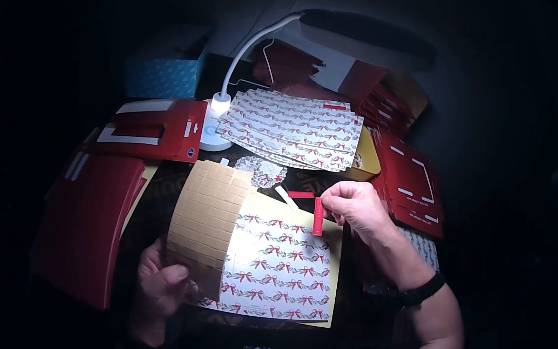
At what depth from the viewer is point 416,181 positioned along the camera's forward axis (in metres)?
0.515

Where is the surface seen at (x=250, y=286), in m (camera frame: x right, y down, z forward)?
(-0.045, 0.171, 0.298)

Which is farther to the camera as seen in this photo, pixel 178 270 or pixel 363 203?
pixel 363 203

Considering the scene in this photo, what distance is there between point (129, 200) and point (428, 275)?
0.463m

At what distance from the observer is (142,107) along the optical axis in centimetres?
42.5

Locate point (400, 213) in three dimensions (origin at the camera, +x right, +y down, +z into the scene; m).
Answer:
(0.278, 0.086, 0.433)

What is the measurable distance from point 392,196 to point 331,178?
0.502 ft

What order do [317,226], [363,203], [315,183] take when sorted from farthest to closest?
[315,183], [317,226], [363,203]

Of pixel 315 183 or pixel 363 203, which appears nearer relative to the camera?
pixel 363 203

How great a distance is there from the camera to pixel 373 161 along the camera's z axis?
52.5 centimetres

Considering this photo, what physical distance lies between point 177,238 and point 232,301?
144mm

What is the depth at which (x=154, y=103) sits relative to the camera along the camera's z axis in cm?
44.3

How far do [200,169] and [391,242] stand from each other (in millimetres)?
258

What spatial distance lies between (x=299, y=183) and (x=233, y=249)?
0.205m

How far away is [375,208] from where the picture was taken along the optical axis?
27.1 centimetres

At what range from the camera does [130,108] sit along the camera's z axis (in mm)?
415

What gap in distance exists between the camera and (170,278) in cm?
18.8

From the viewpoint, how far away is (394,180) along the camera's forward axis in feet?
1.545

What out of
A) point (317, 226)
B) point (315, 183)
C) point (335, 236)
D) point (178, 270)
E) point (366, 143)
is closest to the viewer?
point (178, 270)

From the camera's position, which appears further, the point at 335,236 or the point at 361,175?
the point at 361,175

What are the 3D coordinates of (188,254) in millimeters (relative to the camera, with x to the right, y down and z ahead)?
(-97, 84, 203)

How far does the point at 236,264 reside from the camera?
31.2 centimetres

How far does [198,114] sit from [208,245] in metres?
0.329
